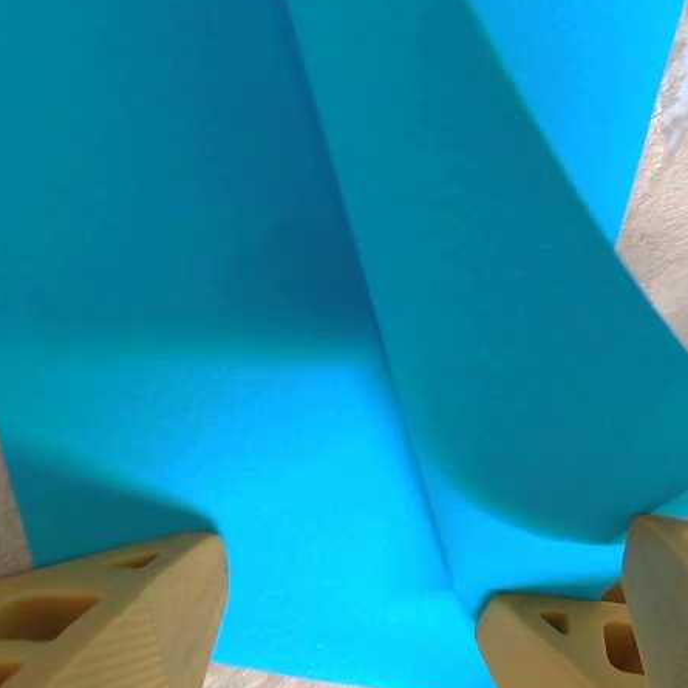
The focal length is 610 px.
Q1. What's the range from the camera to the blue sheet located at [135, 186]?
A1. 63 millimeters

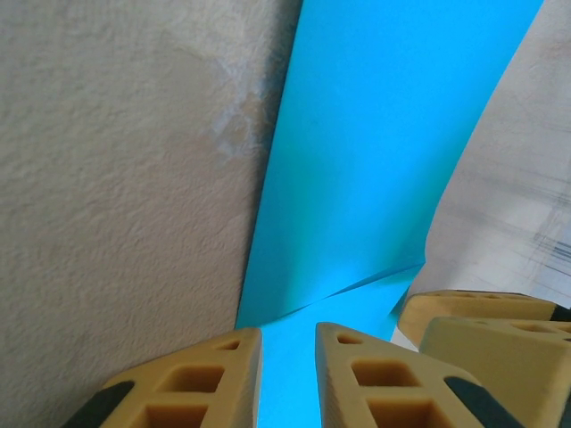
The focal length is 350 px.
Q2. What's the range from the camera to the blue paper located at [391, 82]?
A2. 85 millimeters

